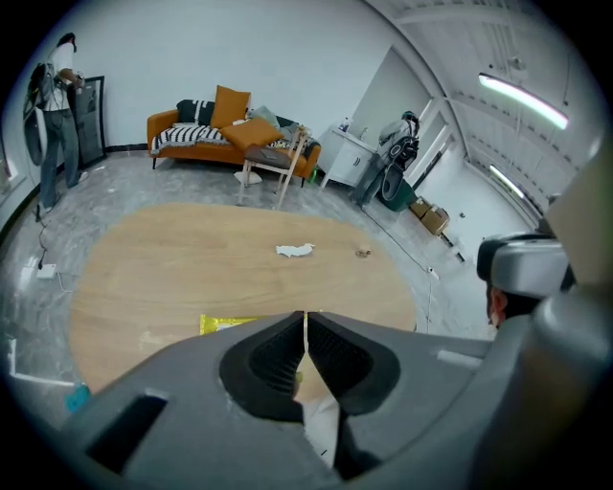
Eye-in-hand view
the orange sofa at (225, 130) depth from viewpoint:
99 centimetres
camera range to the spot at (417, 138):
132 centimetres
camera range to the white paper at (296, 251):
38 centimetres
